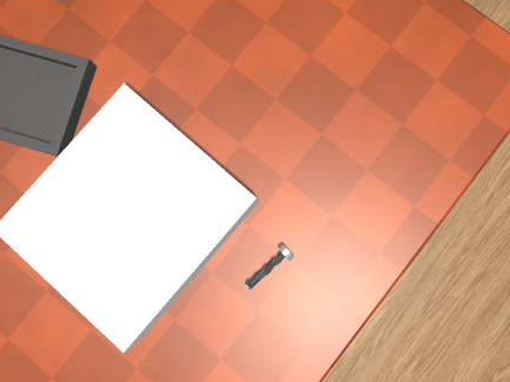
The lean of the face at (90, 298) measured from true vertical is 90°.
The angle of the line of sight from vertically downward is 5°.
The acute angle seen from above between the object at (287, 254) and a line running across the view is 41°.
